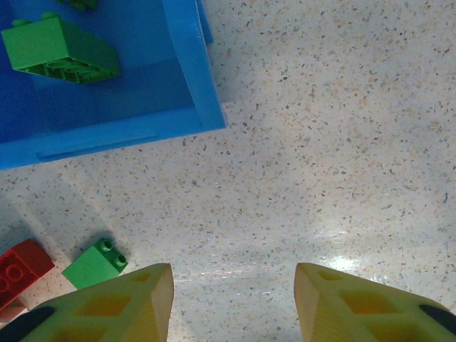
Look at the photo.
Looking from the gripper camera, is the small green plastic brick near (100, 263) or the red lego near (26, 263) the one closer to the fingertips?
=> small green plastic brick
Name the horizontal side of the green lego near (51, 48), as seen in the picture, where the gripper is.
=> right
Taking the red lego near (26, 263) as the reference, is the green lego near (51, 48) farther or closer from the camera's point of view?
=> closer
